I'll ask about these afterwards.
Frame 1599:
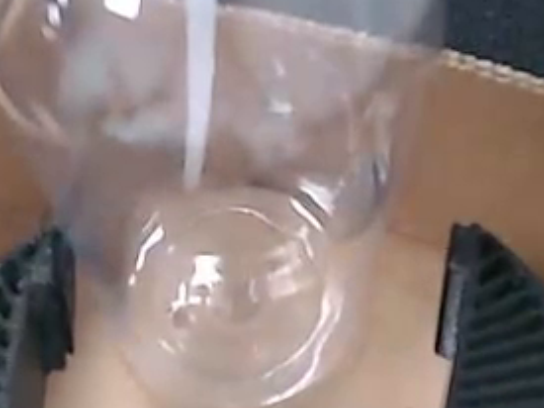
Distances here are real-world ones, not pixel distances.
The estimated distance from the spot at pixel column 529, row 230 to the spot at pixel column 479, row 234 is 1.1 inches.
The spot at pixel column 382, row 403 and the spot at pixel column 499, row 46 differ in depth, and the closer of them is the spot at pixel column 382, row 403.
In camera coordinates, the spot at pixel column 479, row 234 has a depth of 5.2 inches.
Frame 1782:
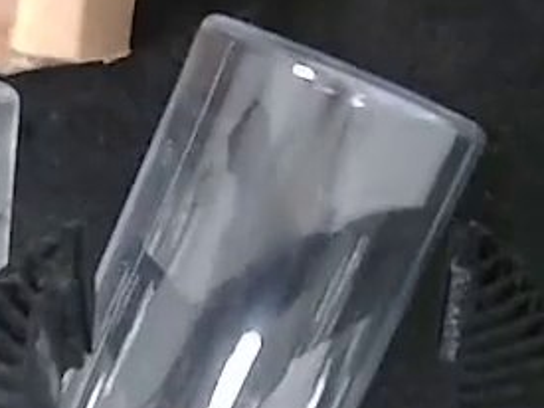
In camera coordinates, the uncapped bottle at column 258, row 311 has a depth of 5.9 inches.
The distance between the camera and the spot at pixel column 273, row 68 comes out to 5.7 inches.
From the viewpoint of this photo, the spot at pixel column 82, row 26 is 3.8 inches away.
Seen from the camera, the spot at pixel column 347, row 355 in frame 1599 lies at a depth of 6.4 inches.
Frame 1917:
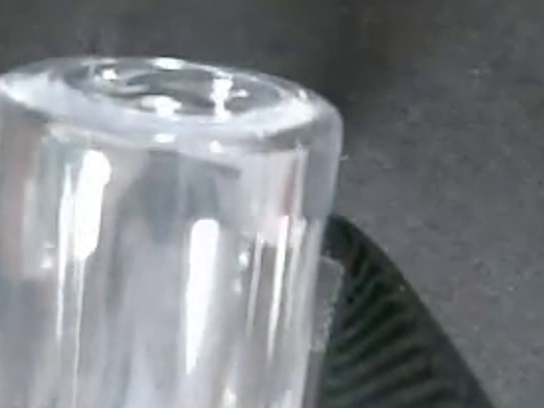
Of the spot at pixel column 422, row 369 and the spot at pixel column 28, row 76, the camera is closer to the spot at pixel column 422, row 369.
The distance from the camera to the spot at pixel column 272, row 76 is 5.2 inches.
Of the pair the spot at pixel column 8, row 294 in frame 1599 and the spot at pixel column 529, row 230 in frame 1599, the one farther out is the spot at pixel column 529, row 230 in frame 1599.
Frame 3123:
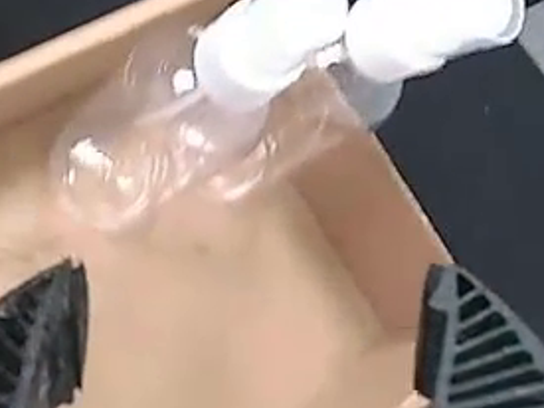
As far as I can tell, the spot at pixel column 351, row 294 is 13.5 inches from the camera.
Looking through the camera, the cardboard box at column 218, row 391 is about 12.2 inches away.
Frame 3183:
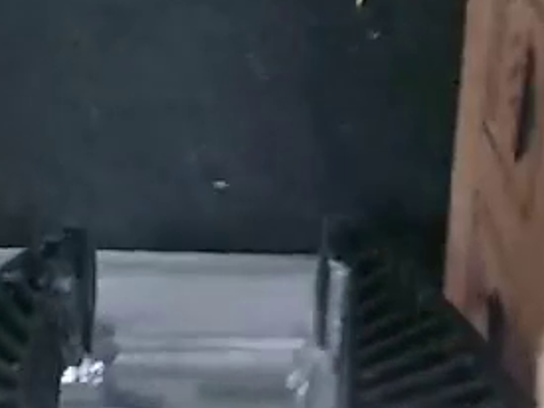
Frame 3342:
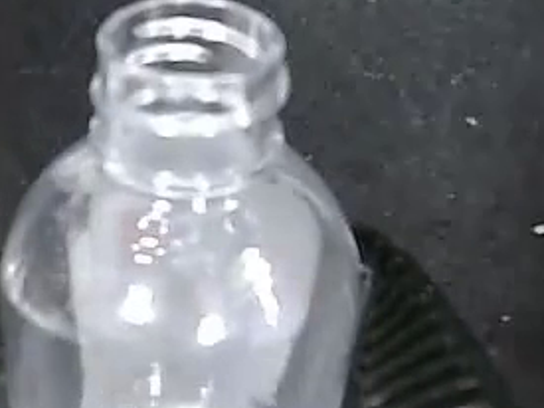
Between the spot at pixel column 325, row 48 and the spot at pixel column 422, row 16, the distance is 0.6 inches.
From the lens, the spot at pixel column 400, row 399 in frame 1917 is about 3.9 inches away.
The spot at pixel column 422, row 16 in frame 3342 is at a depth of 5.3 inches.
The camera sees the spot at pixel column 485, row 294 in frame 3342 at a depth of 6.4 inches.
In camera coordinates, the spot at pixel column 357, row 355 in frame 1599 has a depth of 6.4 inches.
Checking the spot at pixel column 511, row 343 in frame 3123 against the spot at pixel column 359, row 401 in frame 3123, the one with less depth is the spot at pixel column 511, row 343 in frame 3123.
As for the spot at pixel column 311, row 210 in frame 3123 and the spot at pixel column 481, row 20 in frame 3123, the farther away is the spot at pixel column 311, row 210 in frame 3123.
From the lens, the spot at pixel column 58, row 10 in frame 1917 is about 5.0 inches away.
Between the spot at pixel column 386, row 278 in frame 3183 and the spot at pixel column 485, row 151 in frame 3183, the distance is 0.9 inches.
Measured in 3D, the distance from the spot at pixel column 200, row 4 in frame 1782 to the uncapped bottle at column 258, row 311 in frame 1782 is 2.1 inches.
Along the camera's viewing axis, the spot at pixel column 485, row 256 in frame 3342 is 6.2 inches out.
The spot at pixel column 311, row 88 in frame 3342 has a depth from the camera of 5.7 inches.
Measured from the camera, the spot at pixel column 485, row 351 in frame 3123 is 4.4 inches away.
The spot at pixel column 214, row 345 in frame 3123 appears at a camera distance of 12.3 inches.
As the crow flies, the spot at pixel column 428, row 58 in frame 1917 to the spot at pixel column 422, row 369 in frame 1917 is 1.9 inches.
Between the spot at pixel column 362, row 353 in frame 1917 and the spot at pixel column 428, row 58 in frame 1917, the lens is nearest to the spot at pixel column 362, row 353 in frame 1917.
